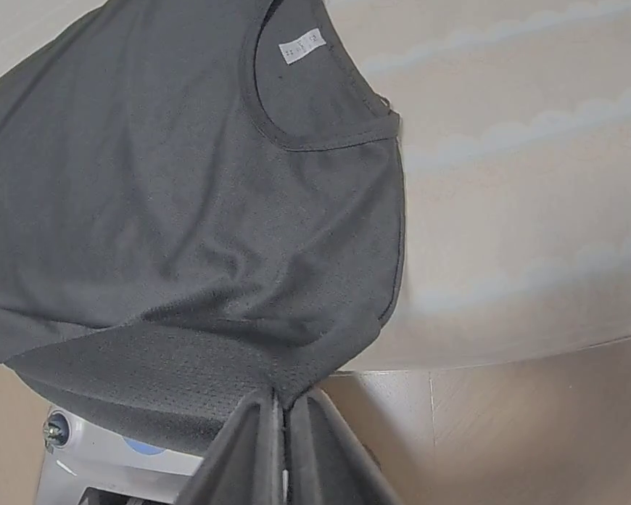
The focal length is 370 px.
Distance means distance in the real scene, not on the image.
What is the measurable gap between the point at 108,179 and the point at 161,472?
316 millimetres

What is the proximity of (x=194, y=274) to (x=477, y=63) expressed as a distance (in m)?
0.22

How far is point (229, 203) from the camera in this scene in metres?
0.22

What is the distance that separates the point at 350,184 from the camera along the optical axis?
20.5cm

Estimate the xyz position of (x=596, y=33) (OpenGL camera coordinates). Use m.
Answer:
(0.186, 0.132, -0.186)

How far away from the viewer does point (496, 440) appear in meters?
0.56

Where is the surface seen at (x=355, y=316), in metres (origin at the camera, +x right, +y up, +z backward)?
(0.020, -0.032, -0.191)

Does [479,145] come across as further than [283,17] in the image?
No

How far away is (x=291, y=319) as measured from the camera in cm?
19.8

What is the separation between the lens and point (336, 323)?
0.19 metres

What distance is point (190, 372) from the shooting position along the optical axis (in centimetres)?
13.8

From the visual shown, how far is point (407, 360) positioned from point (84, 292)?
0.735 feet

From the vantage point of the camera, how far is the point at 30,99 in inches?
13.36

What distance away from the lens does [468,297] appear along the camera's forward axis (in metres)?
0.19

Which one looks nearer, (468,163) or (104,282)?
(468,163)

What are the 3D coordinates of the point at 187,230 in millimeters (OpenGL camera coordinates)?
(-79, 13, -224)

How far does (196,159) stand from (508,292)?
0.20 meters

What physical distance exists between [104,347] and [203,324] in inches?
2.42

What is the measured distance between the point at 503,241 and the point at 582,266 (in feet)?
0.14

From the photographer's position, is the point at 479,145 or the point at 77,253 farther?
the point at 77,253

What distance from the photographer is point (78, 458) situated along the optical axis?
39.3 centimetres
